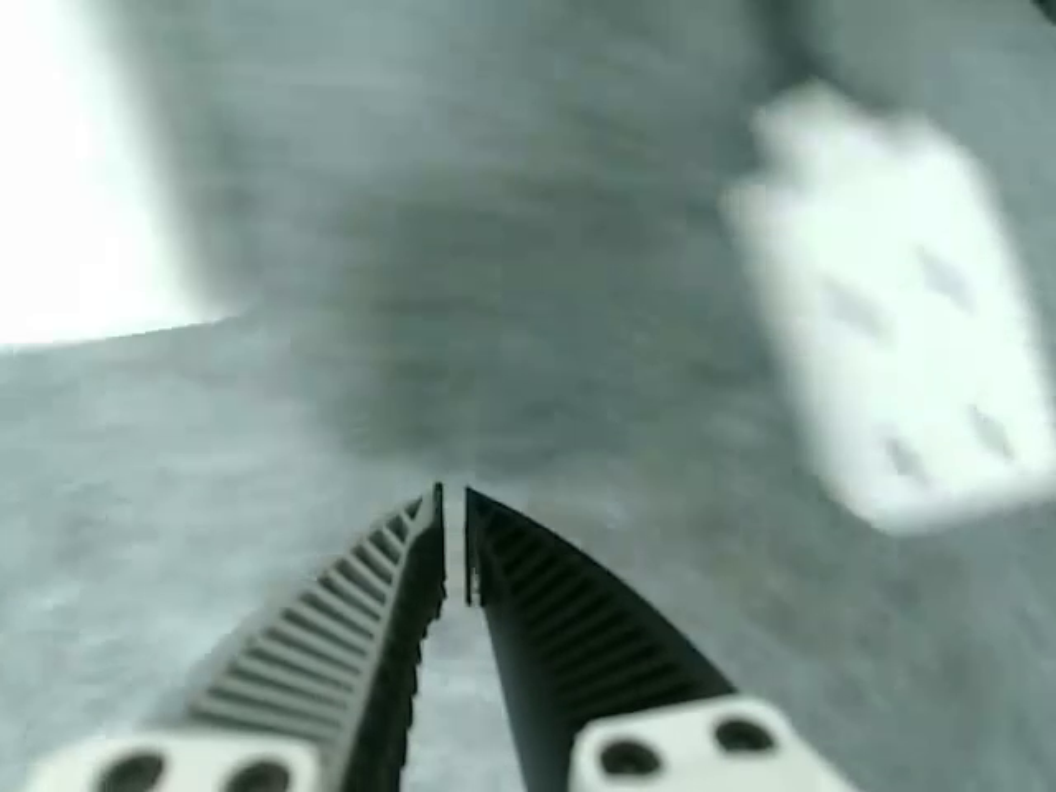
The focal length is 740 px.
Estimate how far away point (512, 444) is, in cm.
13.0
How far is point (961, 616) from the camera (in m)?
0.135
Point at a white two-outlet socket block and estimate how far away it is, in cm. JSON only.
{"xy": [870, 235], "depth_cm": 10.2}
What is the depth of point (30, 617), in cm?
14.2
